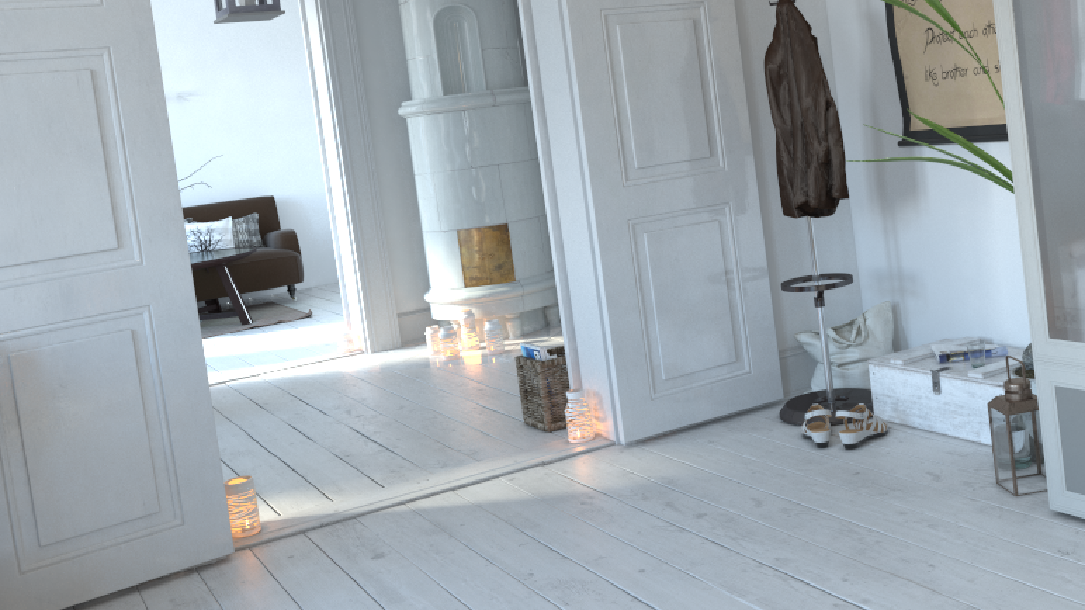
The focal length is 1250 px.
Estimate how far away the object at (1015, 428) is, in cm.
334.9
